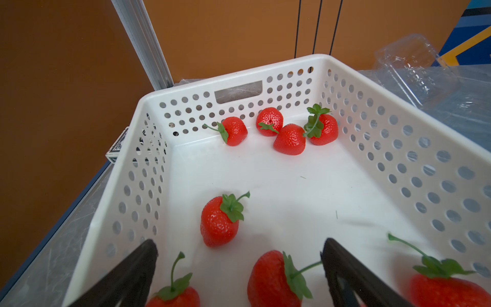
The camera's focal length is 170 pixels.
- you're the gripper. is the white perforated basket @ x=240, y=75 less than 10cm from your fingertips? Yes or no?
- No.
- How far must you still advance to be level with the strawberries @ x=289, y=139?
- Roughly 15cm.
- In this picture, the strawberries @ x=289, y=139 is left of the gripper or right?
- Hmm, right.
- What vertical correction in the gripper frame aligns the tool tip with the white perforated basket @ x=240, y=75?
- Shift 7cm up.
